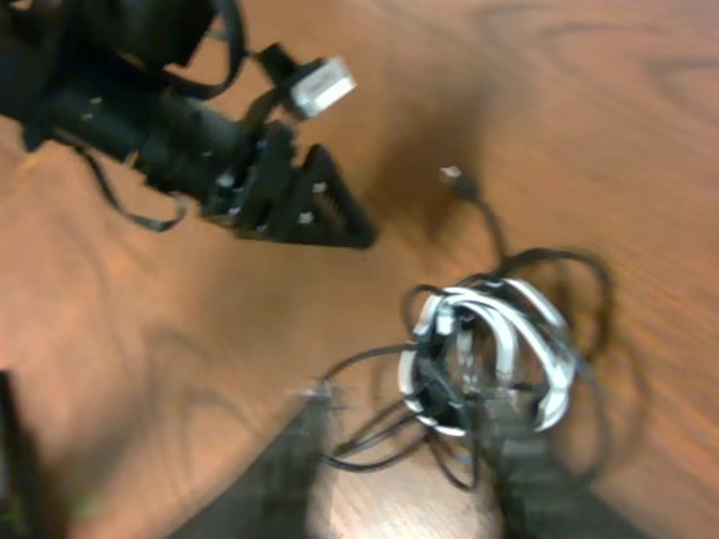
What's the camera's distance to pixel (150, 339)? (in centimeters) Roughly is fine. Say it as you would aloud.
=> Fifty centimetres
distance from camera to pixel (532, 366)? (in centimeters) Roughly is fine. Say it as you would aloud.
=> Twenty-nine centimetres
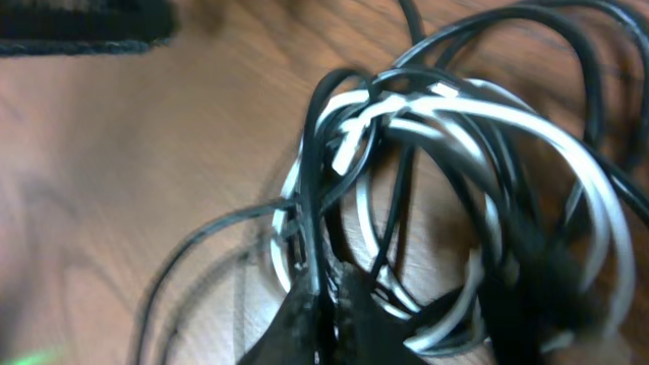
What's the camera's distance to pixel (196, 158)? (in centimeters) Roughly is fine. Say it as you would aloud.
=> Twenty centimetres
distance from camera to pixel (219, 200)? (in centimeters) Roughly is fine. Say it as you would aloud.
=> Nineteen centimetres
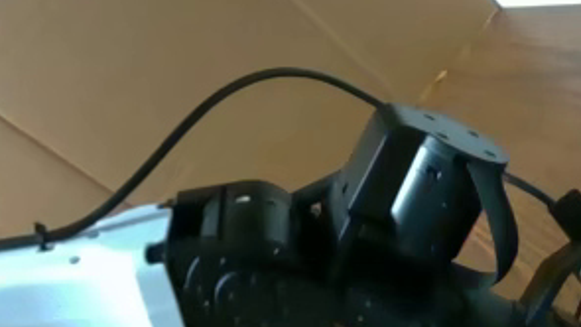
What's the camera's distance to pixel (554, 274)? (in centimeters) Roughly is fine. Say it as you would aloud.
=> Thirty-one centimetres
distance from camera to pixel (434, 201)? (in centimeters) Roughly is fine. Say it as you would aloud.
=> Twenty-nine centimetres
